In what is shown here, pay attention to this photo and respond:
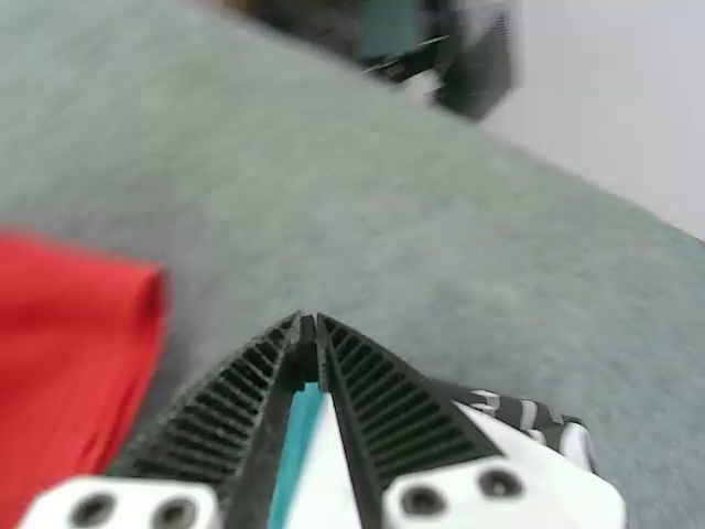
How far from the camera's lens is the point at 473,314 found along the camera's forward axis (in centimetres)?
34.9

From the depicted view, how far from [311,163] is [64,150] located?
0.147 meters

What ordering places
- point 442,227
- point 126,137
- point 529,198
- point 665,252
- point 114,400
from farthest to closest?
point 665,252
point 529,198
point 442,227
point 126,137
point 114,400

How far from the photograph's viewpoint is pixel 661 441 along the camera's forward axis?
37.5 cm

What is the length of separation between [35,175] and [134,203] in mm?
51

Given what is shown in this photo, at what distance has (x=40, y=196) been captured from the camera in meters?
0.268

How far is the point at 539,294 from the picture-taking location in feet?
1.242

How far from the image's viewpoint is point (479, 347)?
13.45 inches

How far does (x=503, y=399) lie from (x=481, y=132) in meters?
0.219

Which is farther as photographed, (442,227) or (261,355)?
(442,227)

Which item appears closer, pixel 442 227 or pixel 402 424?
pixel 402 424

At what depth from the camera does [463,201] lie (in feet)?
1.252

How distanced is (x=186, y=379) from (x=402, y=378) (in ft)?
0.618

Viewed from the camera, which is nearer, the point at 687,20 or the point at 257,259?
the point at 257,259

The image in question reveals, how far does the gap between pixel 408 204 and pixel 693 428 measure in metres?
0.288

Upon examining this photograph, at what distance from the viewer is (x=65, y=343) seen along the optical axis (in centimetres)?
24.0

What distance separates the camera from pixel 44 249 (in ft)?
0.823

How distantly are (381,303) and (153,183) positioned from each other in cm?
15.8

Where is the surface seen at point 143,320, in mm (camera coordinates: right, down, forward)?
(-99, 30, 247)

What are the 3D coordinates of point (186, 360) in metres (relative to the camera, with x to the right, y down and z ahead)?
(-0.084, 0.054, 0.266)

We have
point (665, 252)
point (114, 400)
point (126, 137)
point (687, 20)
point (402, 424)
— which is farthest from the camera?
point (687, 20)

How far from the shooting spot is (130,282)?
23.7 cm

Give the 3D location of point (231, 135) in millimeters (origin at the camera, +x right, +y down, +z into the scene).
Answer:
(-74, -80, 326)
